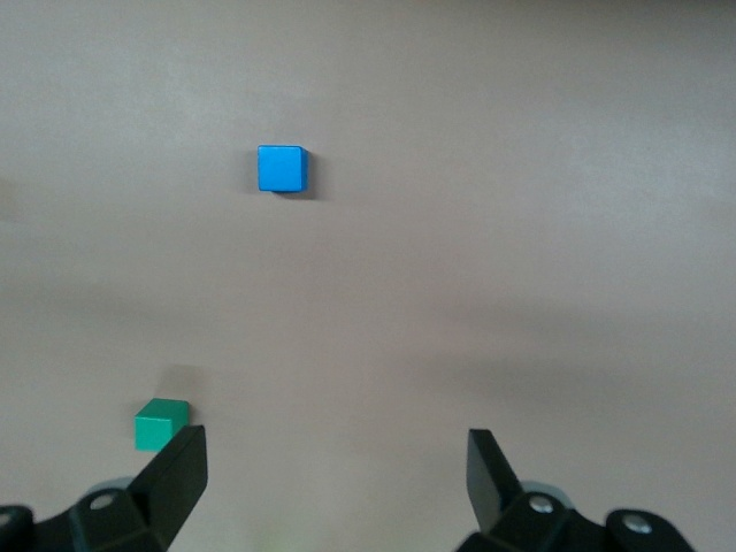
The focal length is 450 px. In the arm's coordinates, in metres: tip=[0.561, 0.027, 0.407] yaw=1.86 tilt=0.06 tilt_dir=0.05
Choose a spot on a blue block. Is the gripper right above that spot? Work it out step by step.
Blue block: pixel (282, 163)
Going straight down, the gripper lands at: (363, 270)
Offset right in the image ~ -0.088 m
Offset up in the image ~ 0.128 m
Image right, in the arm's axes = (cos(yaw), sin(yaw)) = (cos(1.86), sin(1.86)) = (-0.285, 0.958)
Image up, in the arm's axes = (-sin(yaw), cos(yaw)) = (-0.958, -0.285)
Move = offset right * image right + offset up * image up = -0.088 * (-0.285, 0.958) + 0.128 * (-0.958, -0.285) = (-0.098, -0.121) m
New position = tip + move = (0.561, 0.027) + (-0.098, -0.121) = (0.463, -0.094) m
Distance to move = sqrt((-0.098)**2 + (-0.121)**2) = 0.156 m
Lined up (within 0.02 m)? 0.156 >= 0.02, so no
